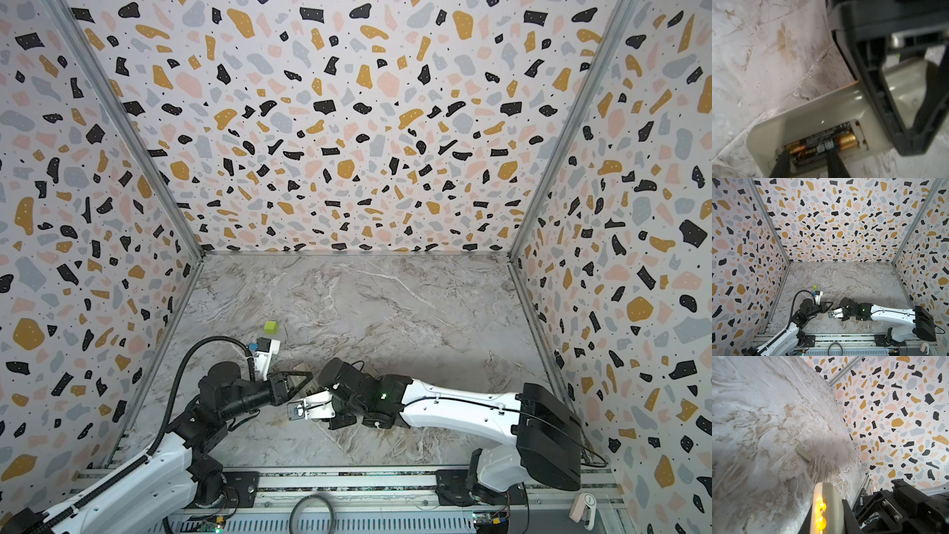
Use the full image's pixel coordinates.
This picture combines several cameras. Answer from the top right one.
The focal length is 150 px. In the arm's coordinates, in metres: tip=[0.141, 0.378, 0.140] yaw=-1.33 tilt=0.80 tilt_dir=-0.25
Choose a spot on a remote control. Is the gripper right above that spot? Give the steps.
Remote control: pixel (818, 109)
Spot straight below the gripper: (806, 156)
Error right in the picture ~ 0.005 m
Error up in the picture ~ 0.028 m
Picture right, in the arm's axes = (cos(yaw), sin(yaw)) = (cos(-1.33), sin(-1.33)) = (0.238, -0.971)
Picture up, in the arm's axes = (-sin(yaw), cos(yaw)) = (0.971, 0.238)
Move = error right * picture right + error up * picture up = 0.005 * (0.238, -0.971) + 0.028 * (0.971, 0.238) = (0.028, 0.002) m
Goal = tip + move = (0.141, 0.378) + (0.028, 0.002) = (0.169, 0.380) m
Distance to move = sqrt(0.028**2 + 0.002**2) = 0.028 m
Lined up (within 0.02 m)? 0.028 >= 0.02, so no
